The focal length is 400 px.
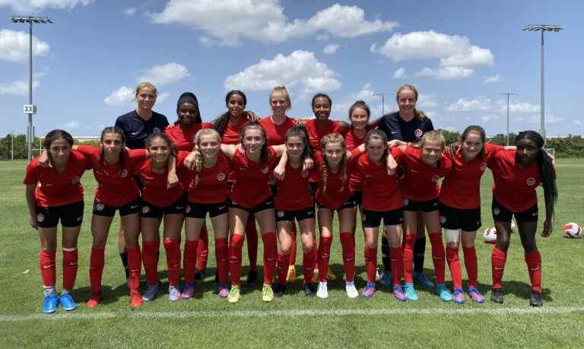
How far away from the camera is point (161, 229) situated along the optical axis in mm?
7465

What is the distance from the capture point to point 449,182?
3.90 meters

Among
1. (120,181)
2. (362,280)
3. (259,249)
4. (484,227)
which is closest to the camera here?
(120,181)

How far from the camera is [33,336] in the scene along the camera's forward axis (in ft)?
10.2

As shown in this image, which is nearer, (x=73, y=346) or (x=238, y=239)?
(x=73, y=346)

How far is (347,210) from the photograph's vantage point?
404 cm

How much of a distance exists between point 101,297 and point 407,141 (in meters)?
3.55

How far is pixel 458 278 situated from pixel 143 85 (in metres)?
3.80

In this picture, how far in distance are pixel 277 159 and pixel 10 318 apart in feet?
9.01

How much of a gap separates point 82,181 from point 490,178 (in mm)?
19033

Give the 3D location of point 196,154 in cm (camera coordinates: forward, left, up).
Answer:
(370, 89, 19)

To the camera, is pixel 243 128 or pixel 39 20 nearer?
pixel 243 128

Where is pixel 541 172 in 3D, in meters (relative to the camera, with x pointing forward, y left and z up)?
(3.68, -2.33, 0.01)

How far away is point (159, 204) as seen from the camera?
12.9 ft

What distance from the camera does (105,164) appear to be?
12.1ft

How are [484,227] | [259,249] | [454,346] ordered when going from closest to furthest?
[454,346] → [259,249] → [484,227]

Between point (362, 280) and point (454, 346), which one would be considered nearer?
point (454, 346)

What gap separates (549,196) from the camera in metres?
3.70

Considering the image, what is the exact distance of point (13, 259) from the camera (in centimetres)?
528

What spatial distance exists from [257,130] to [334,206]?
43.5 inches

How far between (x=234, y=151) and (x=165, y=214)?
969mm

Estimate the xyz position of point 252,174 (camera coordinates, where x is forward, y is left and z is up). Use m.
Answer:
(3.89, 0.39, 0.00)

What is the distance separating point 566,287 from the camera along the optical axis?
4094 mm
